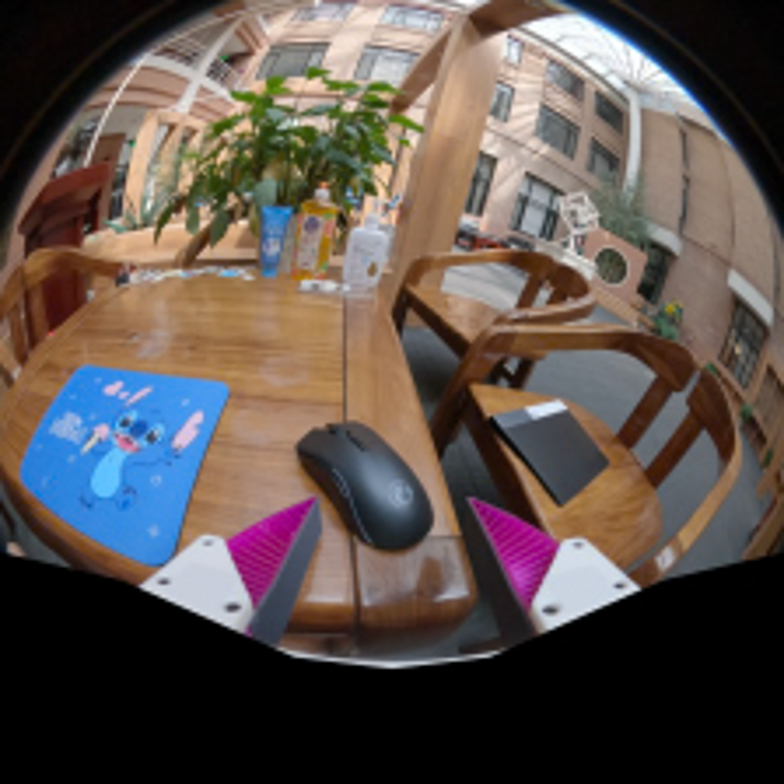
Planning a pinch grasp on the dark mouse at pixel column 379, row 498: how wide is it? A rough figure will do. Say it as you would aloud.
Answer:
fifty-five millimetres
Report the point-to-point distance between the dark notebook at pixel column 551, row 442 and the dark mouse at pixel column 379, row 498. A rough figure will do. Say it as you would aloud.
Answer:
five hundred thirty-four millimetres
